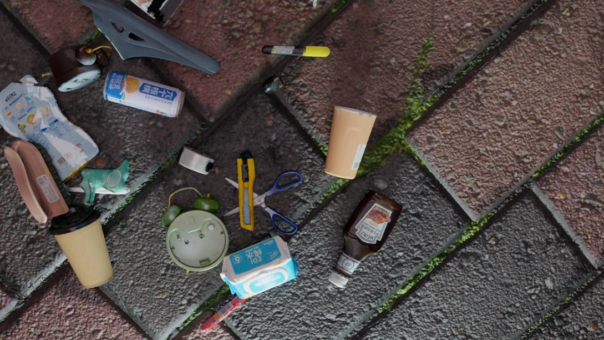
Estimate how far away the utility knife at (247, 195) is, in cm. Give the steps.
Opposite edges: (246, 150), (246, 229)
Physical size across the line of sight ≈ 14.8 cm
Apparent size = 229 − 150 = 79 px
Focal length ≈ 510 px
Distance from the camera = focal length × physical size / apparent size = 510 × 14.8 / 79 = 95.5 cm
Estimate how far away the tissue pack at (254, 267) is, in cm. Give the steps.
Opposite edges: (222, 279), (289, 250)
Physical size across the line of sight ≈ 13.7 cm
Apparent size = √((289 − 222)² + (279 − 250)²) = 73 px
Distance from the camera = focal length × physical size / apparent size = 510 × 13.7 / 73 = 95.7 cm
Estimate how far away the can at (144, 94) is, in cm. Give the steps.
Opposite edges: (105, 83), (183, 105)
Physical size across the line of sight ≈ 14.4 cm
Apparent size = √((183 − 105)² + (105 − 83)²) = 81 px
Distance from the camera = focal length × physical size / apparent size = 510 × 14.4 / 81 = 90.7 cm
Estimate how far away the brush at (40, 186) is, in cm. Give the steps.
Opposite edges: (14, 141), (53, 217)
Physical size across the line of sight ≈ 14.9 cm
Apparent size = √((53 − 14)² + (217 − 141)²) = 85 px
Distance from the camera = focal length × physical size / apparent size = 510 × 14.9 / 85 = 89.4 cm
